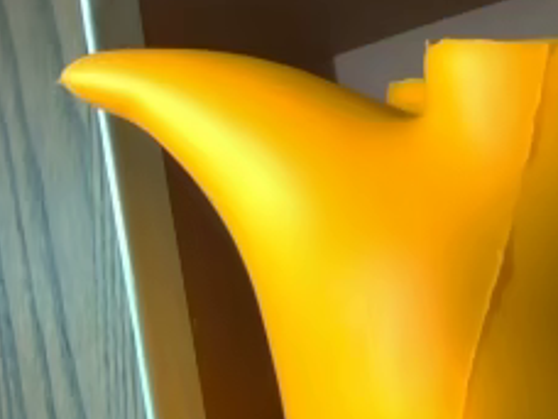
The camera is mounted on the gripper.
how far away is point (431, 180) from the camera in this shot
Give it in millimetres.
93mm
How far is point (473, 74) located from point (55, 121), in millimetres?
194mm
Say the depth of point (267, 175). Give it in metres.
0.103m
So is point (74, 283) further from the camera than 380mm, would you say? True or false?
false
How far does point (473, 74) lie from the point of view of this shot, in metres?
0.091m
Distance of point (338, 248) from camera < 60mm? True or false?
false
